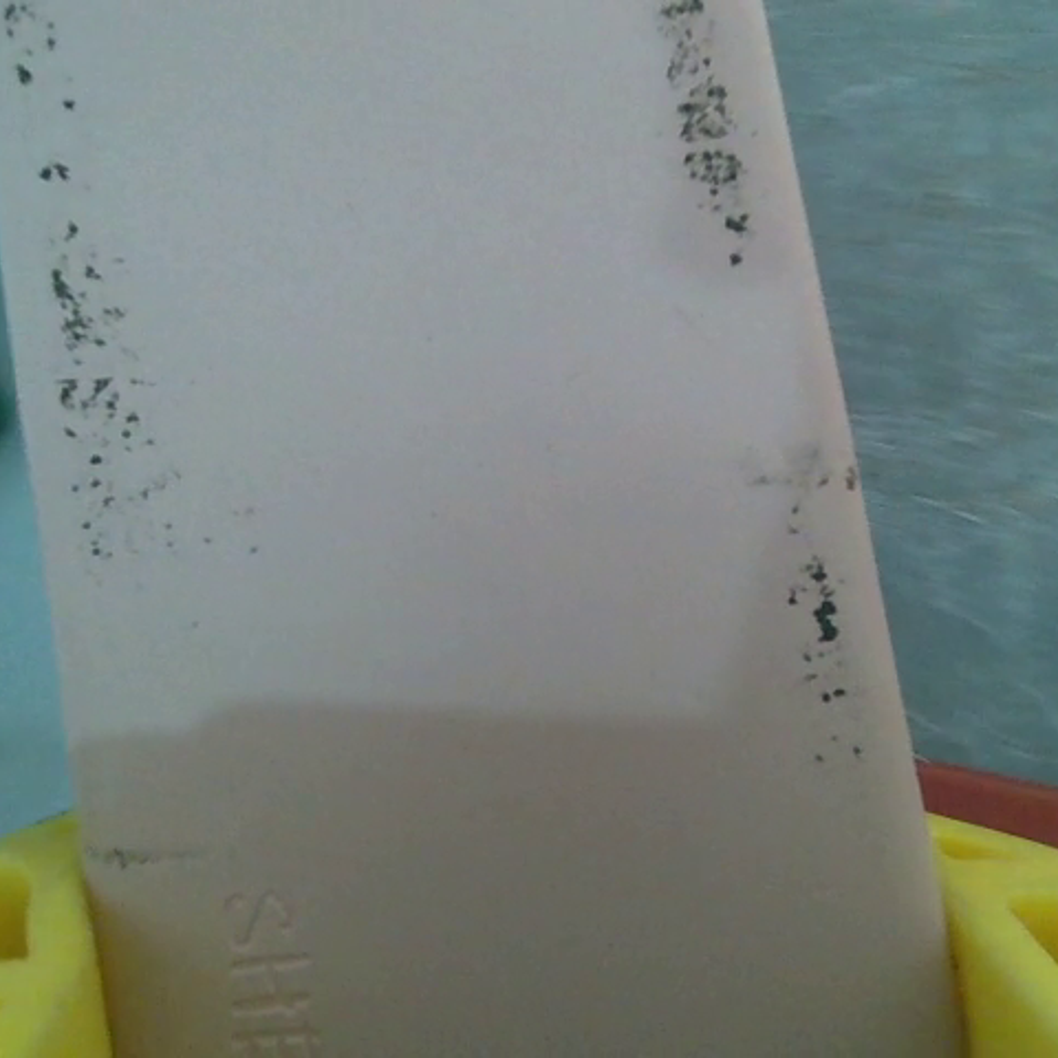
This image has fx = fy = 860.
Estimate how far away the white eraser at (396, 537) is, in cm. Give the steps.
Real size ≈ 6.4 cm
Edges: (49, 587), (856, 472)
Size in the image = √((856 - 49)² + (587 - 472)²) = 815 px
Depth = focal length × real size / size in the image = 860 × 6.4 / 815 = 6.8 cm
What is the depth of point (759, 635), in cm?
6.5
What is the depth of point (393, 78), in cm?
6.8
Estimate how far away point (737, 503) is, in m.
0.066
